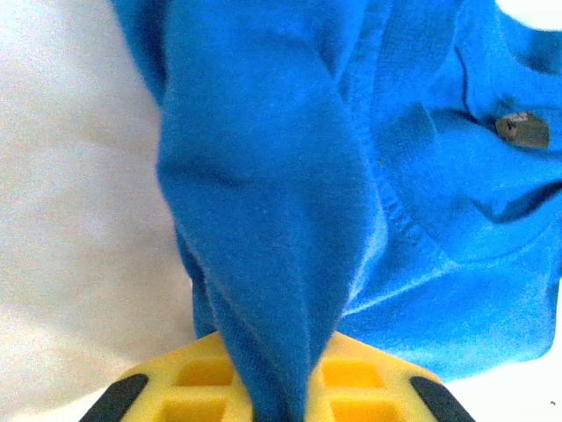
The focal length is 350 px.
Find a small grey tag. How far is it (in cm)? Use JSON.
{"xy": [522, 130], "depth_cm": 13.5}
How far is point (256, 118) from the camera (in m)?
0.078
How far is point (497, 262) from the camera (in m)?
0.152
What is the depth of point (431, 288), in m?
0.136
